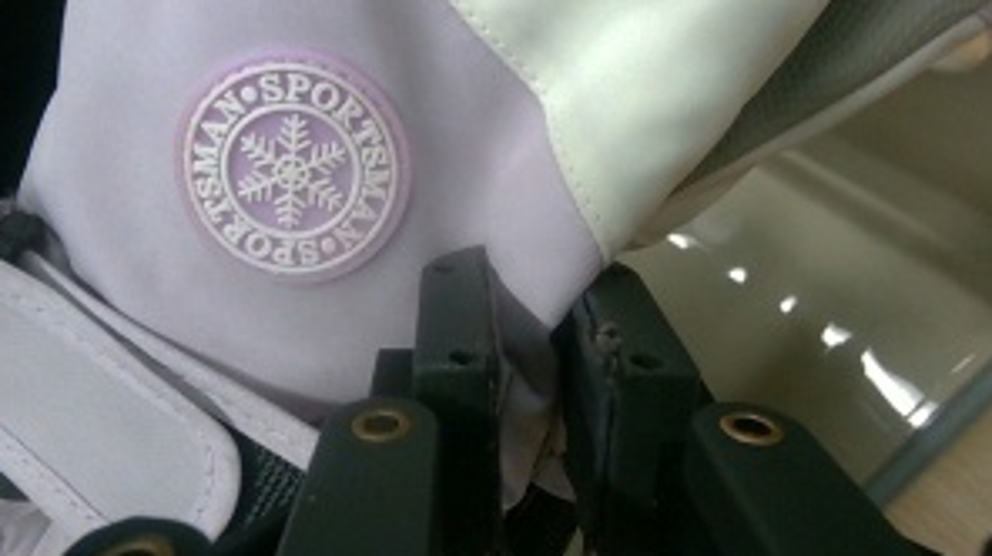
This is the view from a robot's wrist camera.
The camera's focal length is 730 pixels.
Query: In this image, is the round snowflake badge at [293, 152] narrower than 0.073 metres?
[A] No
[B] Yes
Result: B
